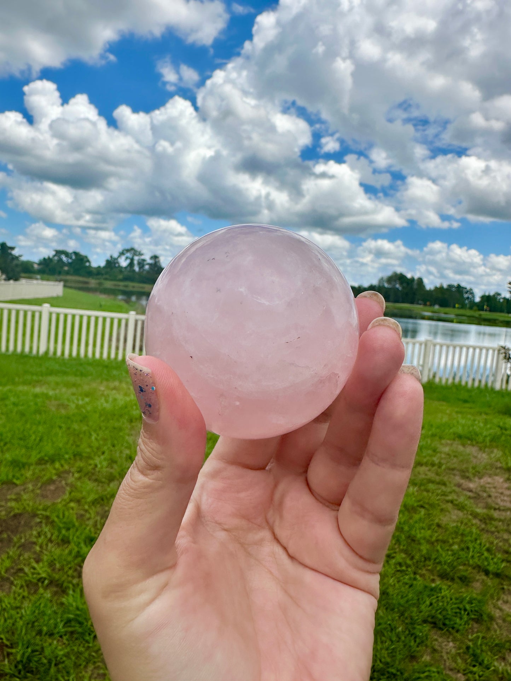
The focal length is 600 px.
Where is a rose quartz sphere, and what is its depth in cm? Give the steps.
Position in the image: (255, 329)
Edge pixels: (192, 243), (317, 415)
Apparent size = √((317 − 192)² + (415 − 243)²) = 213 px
Physical size ≈ 6.6 cm
Distance from the camera = focal length × physical size / apparent size = 600 × 6.6 / 213 = 18.6 cm
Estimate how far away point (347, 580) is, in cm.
22.2
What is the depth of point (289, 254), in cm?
19.4
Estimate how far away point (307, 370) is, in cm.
18.8
